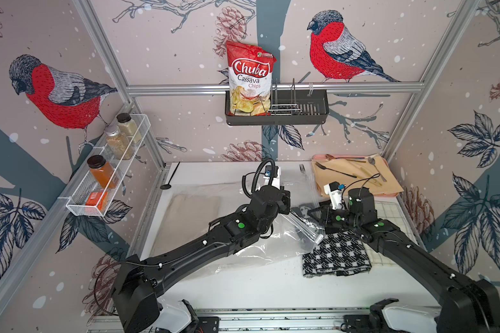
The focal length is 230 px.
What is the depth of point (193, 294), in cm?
82.3
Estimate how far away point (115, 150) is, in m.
0.78
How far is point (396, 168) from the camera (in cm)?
117.9
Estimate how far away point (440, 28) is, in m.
0.81
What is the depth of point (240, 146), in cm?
122.1
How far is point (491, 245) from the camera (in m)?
0.70
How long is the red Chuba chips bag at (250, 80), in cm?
23.7
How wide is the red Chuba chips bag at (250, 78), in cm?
15.7
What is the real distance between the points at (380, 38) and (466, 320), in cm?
88.7
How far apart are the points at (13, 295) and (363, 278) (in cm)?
96.2
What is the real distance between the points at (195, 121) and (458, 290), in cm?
107.6
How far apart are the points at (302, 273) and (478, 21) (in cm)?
100.5
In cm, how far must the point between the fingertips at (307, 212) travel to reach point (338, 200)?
11.7
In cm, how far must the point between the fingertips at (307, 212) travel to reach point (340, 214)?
13.0
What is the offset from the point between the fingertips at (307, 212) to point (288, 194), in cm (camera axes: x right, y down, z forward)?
-9.0, -7.3, -17.1
